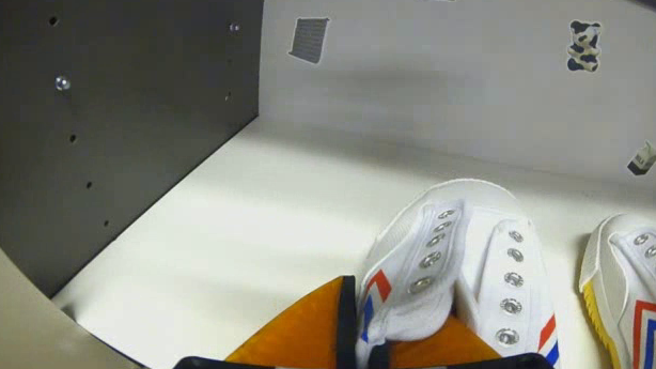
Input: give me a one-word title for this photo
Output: sneakers
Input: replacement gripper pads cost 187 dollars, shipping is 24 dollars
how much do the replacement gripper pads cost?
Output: 187 dollars
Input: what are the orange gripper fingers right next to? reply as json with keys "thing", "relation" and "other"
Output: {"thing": "orange gripper fingers", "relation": "next to", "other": "white shoe"}
Input: Which is closer to where the photo was taken from, the white shelf at (x=233, y=232) or the white shoe at (x=459, y=254)?
Output: The white shoe
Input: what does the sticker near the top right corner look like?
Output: it looks like a little bear with a dark and light patchy pattern.
